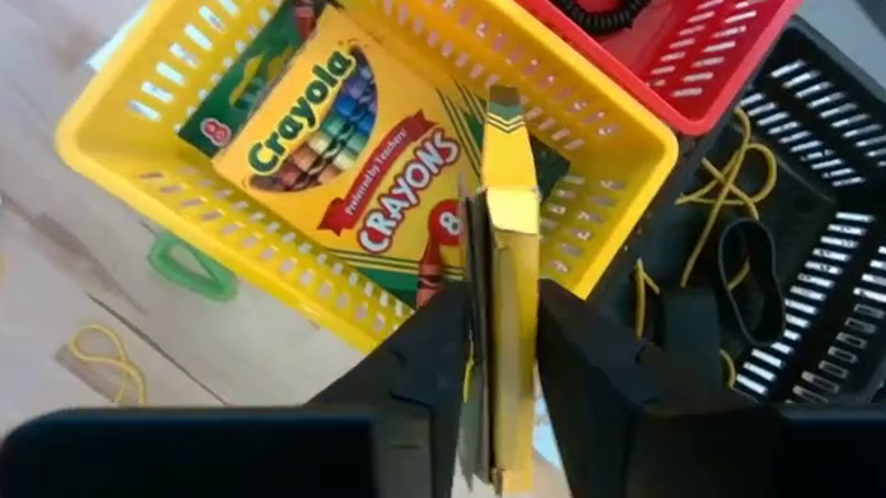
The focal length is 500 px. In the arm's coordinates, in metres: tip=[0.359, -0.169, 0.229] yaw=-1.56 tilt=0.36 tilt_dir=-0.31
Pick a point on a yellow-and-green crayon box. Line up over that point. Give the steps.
Yellow-and-green crayon box: at (506, 242)
Where the gripper would land: (510, 308)
Error right in the picture ≈ -0.006 m
Error up in the picture ≈ 0.016 m
Picture right, in the arm's axes = (cos(yaw), sin(yaw)) = (cos(-1.56), sin(-1.56)) = (0.011, -1.000)
Picture up, in the arm's axes = (-sin(yaw), cos(yaw)) = (1.000, 0.011)
Move = error right × picture right + error up × picture up = -0.006 × (0.011, -1.000) + 0.016 × (1.000, 0.011) = (0.016, 0.006) m
New position = tip + move = (0.359, -0.169) + (0.016, 0.006) = (0.375, -0.163) m
Length of the move = √(0.016² + 0.006²) = 0.017 m
Already lined up (within 0.02 m)? 0.017 < 0.02, so yes
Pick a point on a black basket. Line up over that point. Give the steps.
Black basket: at (829, 259)
Where the gripper would land: (510, 308)
Error right in the picture ≈ 0.168 m
Error up in the picture ≈ 0.000 m
Picture right, in the arm's axes = (cos(yaw), sin(yaw)) = (cos(-1.56), sin(-1.56)) = (0.011, -1.000)
Picture up, in the arm's axes = (-sin(yaw), cos(yaw)) = (1.000, 0.011)
Move = error right × picture right + error up × picture up = 0.168 × (0.011, -1.000) + 0.000 × (1.000, 0.011) = (0.002, -0.168) m
New position = tip + move = (0.359, -0.169) + (0.002, -0.168) = (0.361, -0.337) m
Length of the move = √(0.002² + (-0.168)²) = 0.168 m
Already lined up (within 0.02 m)? 0.168 ≥ 0.02, so no
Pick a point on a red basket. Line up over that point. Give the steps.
Red basket: at (692, 31)
Where the gripper would land: (510, 308)
Error right in the picture ≈ 0.098 m
Error up in the picture ≈ 0.099 m
Picture right, in the arm's axes = (cos(yaw), sin(yaw)) = (cos(-1.56), sin(-1.56)) = (0.011, -1.000)
Picture up, in the arm's axes = (-sin(yaw), cos(yaw)) = (1.000, 0.011)
Move = error right × picture right + error up × picture up = 0.098 × (0.011, -1.000) + 0.099 × (1.000, 0.011) = (0.100, -0.097) m
New position = tip + move = (0.359, -0.169) + (0.100, -0.097) = (0.459, -0.266) m
Length of the move = √(0.100² + (-0.097)²) = 0.139 m
Already lined up (within 0.02 m)? 0.139 ≥ 0.02, so no
